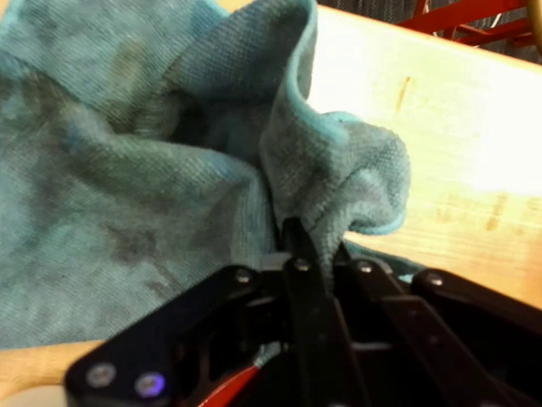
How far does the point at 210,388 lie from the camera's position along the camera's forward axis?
105 millimetres

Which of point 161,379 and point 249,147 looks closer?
point 161,379

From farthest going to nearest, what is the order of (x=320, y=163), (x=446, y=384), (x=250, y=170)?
(x=250, y=170) → (x=320, y=163) → (x=446, y=384)

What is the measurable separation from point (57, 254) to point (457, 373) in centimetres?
19.2

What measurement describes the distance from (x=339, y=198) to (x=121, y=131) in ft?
0.39

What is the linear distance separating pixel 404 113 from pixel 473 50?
0.180 ft

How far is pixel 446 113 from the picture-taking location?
0.830ft

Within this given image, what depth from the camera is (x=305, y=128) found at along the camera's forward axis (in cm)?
15.9

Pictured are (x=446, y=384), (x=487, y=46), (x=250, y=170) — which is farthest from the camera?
(x=487, y=46)

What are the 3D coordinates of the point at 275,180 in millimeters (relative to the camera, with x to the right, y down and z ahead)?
(2, -10, 175)

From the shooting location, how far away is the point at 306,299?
10.3cm

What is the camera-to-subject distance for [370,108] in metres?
0.24

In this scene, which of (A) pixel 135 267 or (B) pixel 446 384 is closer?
(B) pixel 446 384

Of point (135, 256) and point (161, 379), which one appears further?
point (135, 256)

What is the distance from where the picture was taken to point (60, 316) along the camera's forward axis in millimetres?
208

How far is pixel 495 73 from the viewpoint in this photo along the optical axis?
0.26 meters

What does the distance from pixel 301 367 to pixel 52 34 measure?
190mm

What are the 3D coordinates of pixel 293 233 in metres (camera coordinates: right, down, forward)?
(0.008, 0.011, 0.155)

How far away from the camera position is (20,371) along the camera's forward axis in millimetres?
219

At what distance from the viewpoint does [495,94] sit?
0.851 feet

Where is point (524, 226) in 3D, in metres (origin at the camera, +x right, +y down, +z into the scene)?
(0.161, 0.015, 0.280)

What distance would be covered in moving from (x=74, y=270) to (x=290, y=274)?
13.8cm
